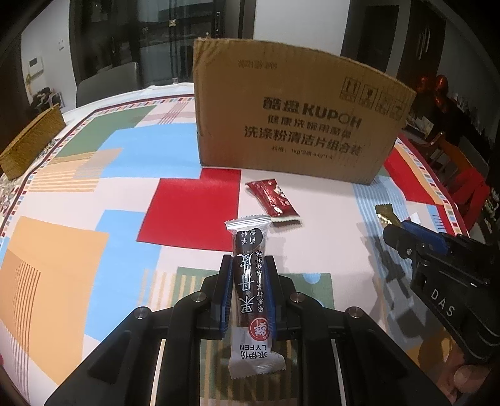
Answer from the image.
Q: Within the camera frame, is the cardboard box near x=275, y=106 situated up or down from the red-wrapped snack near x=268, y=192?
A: Up
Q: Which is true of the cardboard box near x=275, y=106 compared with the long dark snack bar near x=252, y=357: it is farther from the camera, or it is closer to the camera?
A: Farther
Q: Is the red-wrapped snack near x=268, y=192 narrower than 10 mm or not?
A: Nope
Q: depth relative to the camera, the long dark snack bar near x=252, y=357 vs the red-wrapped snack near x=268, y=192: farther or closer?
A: Closer
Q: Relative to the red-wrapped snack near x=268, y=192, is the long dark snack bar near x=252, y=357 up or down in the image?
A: Down
